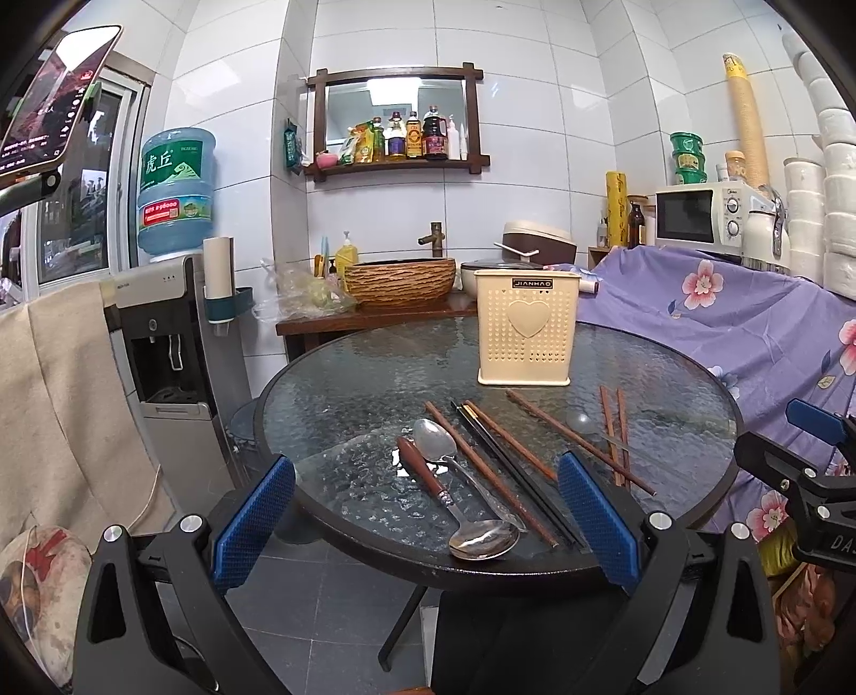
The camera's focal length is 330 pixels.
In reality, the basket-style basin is 14.4 centimeters wide.
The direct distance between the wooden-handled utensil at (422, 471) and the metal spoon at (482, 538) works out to 9.7 centimeters.
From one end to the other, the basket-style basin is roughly 36.5 centimeters.
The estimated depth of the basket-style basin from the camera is 96.9 centimeters.
